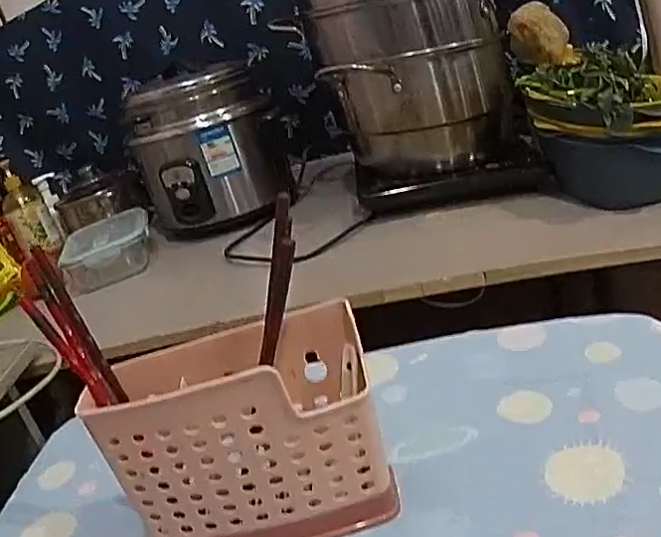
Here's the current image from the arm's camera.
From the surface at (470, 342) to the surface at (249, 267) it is 0.350 metres.
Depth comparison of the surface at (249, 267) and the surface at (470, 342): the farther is the surface at (249, 267).
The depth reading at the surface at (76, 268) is 0.898 metres.
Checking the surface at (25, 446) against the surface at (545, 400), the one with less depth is the surface at (545, 400).
